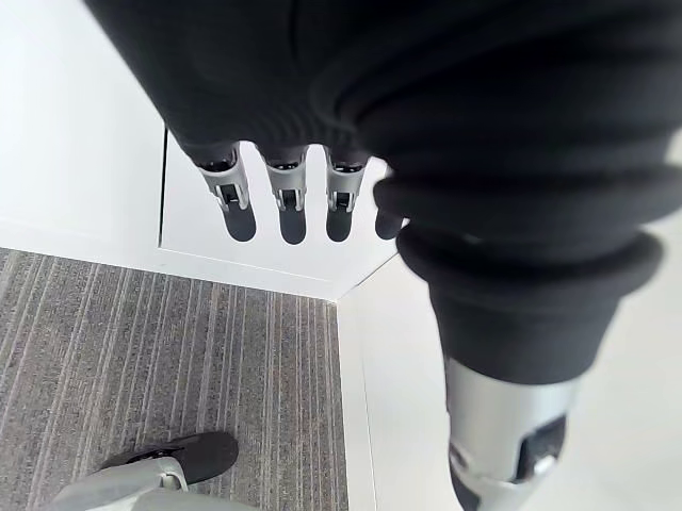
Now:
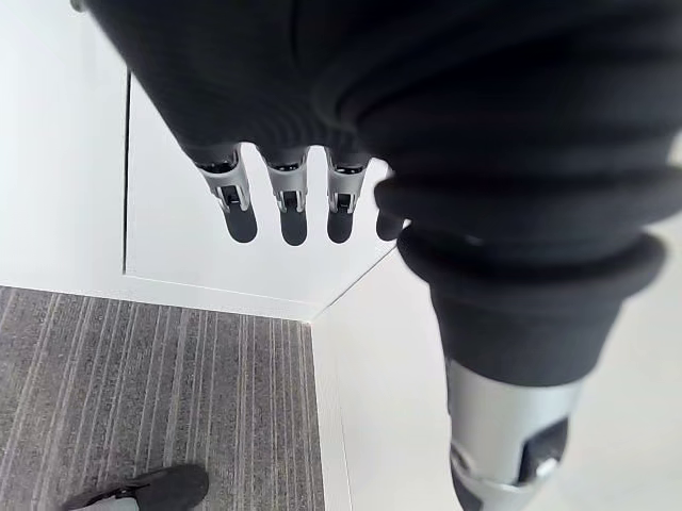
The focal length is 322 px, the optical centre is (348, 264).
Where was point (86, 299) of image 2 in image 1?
[124, 270]
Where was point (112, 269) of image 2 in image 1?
[148, 242]
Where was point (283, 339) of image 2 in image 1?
[310, 316]
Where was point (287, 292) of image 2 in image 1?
[314, 271]
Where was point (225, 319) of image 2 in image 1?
[253, 295]
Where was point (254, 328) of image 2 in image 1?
[281, 305]
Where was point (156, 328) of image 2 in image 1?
[188, 301]
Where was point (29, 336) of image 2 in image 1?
[71, 304]
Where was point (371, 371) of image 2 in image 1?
[397, 352]
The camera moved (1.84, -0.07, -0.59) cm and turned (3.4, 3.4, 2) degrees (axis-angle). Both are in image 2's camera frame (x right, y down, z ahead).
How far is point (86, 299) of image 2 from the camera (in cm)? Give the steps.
In image 1: (124, 270)
Lens distortion: small
Corrected for the turn = (124, 270) rotated by (-3.4, -3.4, -2) degrees = (94, 298)
Parallax in x = 94 - 86 = 8 px, too small to triangulate
Estimated depth ≈ 56.9 cm
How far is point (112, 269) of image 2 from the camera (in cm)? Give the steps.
In image 1: (148, 242)
Lens distortion: small
Corrected for the turn = (148, 242) rotated by (-3.4, -3.4, -2) degrees = (121, 268)
Parallax in x = 121 - 112 = 9 px, too small to triangulate
Estimated depth ≈ 51.1 cm
